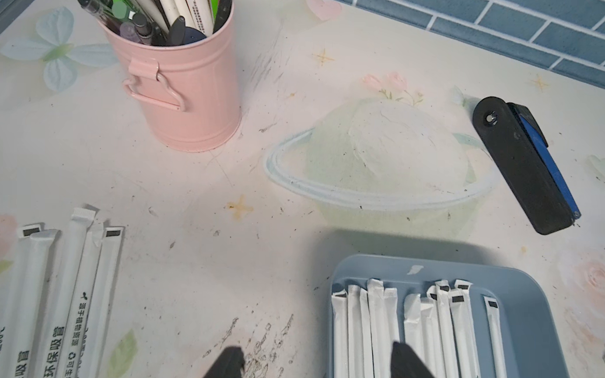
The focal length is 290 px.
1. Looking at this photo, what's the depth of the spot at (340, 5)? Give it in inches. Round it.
17 in.
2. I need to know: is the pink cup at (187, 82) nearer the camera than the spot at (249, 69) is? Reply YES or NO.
YES.
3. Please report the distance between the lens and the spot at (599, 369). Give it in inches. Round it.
10 in.
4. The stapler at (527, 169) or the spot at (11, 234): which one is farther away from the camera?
The stapler at (527, 169).
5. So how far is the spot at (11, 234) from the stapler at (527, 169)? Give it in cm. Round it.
49 cm.
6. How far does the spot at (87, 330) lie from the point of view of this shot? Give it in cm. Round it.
22 cm.
